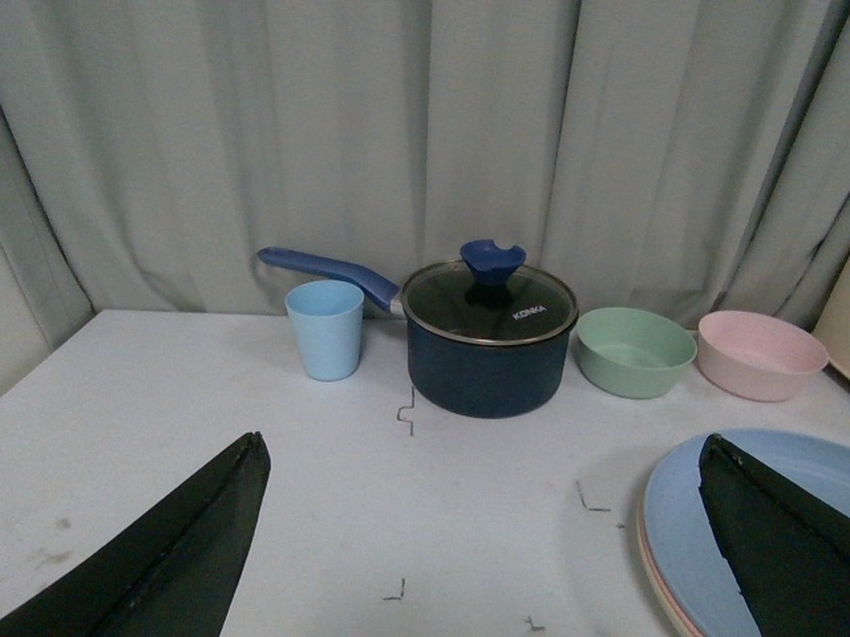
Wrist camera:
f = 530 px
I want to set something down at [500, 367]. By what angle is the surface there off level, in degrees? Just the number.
83
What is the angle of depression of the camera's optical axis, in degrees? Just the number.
30
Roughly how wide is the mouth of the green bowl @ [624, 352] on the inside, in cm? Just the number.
11.3
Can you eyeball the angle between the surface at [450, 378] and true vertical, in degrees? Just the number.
6
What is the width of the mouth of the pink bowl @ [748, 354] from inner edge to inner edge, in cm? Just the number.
11.4
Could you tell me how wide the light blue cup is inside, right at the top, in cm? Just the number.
6.8
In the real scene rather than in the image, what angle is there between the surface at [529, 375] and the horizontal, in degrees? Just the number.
85
